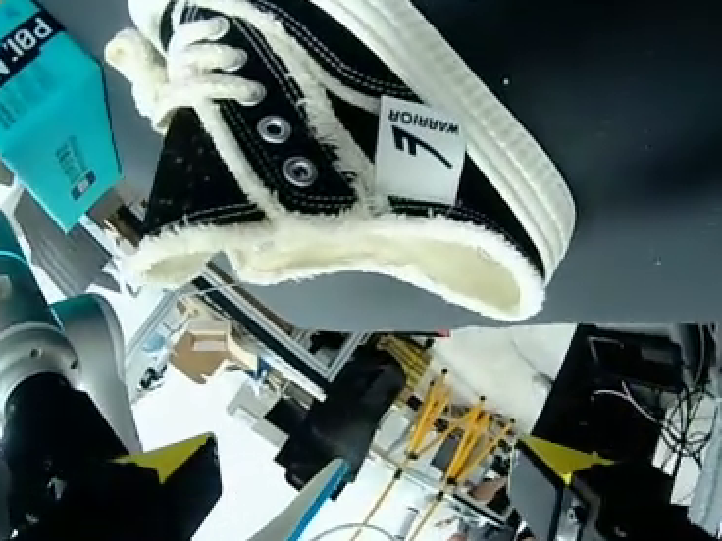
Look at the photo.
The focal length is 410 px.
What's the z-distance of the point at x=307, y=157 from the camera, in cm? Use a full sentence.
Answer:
The z-distance from the camera to the point at x=307, y=157 is 12.8 cm.
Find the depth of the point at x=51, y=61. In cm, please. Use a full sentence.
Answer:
The camera is separated from the point at x=51, y=61 by 31.3 cm.
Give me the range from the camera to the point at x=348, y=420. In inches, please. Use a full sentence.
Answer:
From the lens, the point at x=348, y=420 is about 77.9 in away.
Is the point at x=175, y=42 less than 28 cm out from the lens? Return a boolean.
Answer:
true
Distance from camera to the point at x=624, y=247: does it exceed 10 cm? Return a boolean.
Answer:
true
